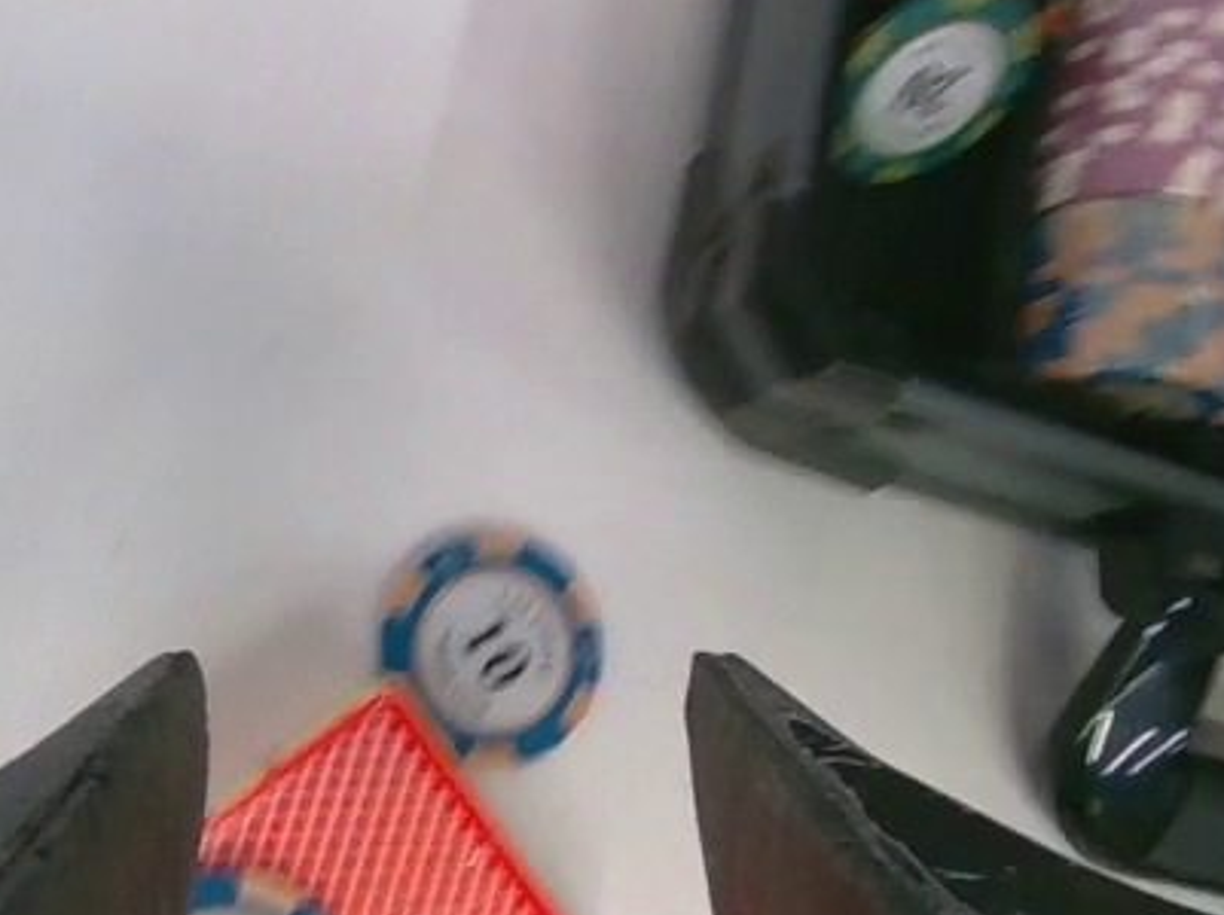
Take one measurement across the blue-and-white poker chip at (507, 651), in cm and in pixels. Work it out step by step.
True size ~ 4.1 cm
Opposite edges: (418, 550), (573, 726)
Size in the image = sqrt((573 - 418)**2 + (726 - 550)**2) = 235 px
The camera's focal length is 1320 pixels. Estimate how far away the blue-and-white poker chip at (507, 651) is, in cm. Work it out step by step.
Distance from the camera = focal length * true size / size in the image = 1320 * 4.1 / 235 = 23.0 cm
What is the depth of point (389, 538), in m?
0.226
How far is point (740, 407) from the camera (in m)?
0.217
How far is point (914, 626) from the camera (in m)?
0.253
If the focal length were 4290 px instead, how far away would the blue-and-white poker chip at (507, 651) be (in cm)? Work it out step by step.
Distance from the camera = focal length * true size / size in the image = 4290 * 4.1 / 235 = 74.8 cm
